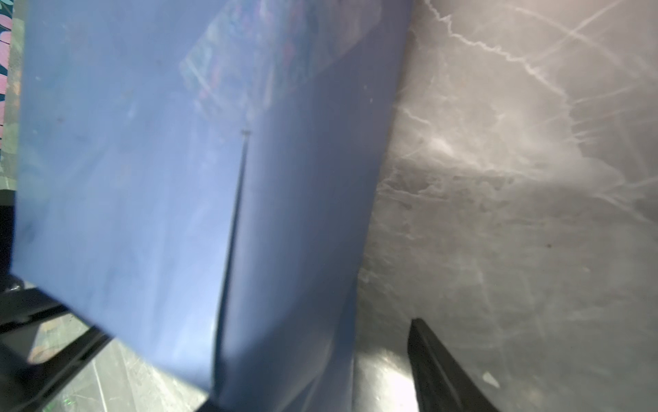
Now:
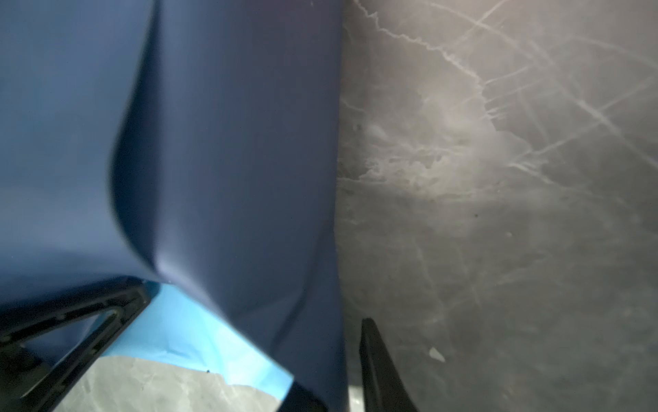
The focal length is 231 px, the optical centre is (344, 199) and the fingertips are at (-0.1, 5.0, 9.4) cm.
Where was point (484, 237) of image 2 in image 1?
[556, 269]
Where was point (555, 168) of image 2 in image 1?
[652, 204]
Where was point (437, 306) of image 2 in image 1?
[495, 332]
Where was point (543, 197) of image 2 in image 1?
[632, 234]
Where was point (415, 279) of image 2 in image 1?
[473, 302]
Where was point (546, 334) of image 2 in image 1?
[619, 380]
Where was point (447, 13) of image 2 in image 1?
[535, 20]
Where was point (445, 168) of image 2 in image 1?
[518, 191]
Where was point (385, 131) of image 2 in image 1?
[450, 146]
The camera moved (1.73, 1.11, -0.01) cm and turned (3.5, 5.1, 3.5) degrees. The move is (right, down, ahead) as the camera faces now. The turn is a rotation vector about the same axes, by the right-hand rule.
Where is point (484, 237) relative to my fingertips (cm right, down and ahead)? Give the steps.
In image 1: (556, 269)
Lens distortion: small
Without the rotation = (556, 269) rotated by (-3.5, -5.1, -3.5) degrees = (528, 267)
Parallax in x = 528 - 484 = 44 px
Pixels from centre = 528 - 344 = 184 px
Depth = (focal length * move right - pixels from centre * move ahead) / parallax = (231 * 1.73 - 184 * (-0.01)) / 44 = (399.63 - (-1.84)) / 44 = 401.47 / 44 = 9.1 cm
Right of the camera = (x - centre x) * depth / focal length = (484 - 344) * 9.1 / 231 = 5.5 cm
Down from the camera = (y - centre y) * depth / focal length = (237 - 199) * 9.1 / 231 = 1.5 cm
Offset = (right, down, depth) - fingertips = (5.5, 1.5, 9.1) - (-0.1, 5.0, 9.4) = (5.6, -3.5, -0.3) cm
Between the fingers? no
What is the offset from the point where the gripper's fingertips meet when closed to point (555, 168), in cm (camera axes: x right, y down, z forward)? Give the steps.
In image 1: (652, 204)
Lens distortion: small
Without the rotation = (652, 204) rotated by (-3.5, -5.1, -3.5) degrees = (601, 201)
Parallax in x = 601 - 555 = 46 px
Pixels from centre = 601 - 344 = 257 px
Depth = (focal length * move right - pixels from centre * move ahead) / parallax = (231 * 1.73 - 257 * (-0.01)) / 46 = (399.63 - (-2.57)) / 46 = 402.2 / 46 = 8.7 cm
Right of the camera = (x - centre x) * depth / focal length = (555 - 344) * 8.7 / 231 = 7.9 cm
Down from the camera = (y - centre y) * depth / focal length = (168 - 199) * 8.7 / 231 = -1.2 cm
Offset = (right, down, depth) - fingertips = (7.9, -1.2, 8.7) - (-0.1, 5.0, 9.4) = (8.0, -6.2, -0.7) cm
Between the fingers? no
